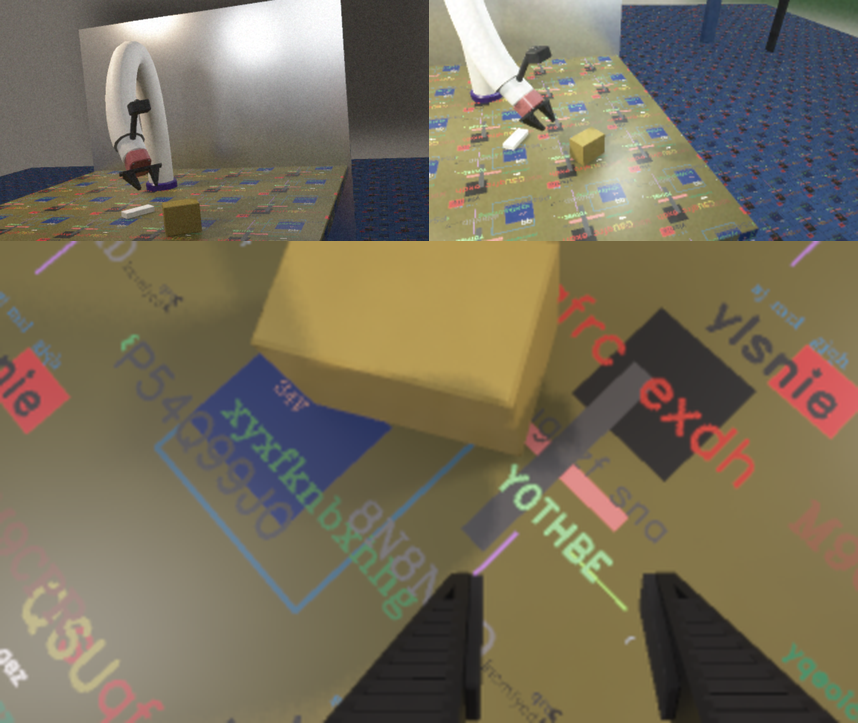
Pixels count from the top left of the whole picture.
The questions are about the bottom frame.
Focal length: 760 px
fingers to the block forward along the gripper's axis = 2.7 in
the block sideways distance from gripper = Left 1.4 in
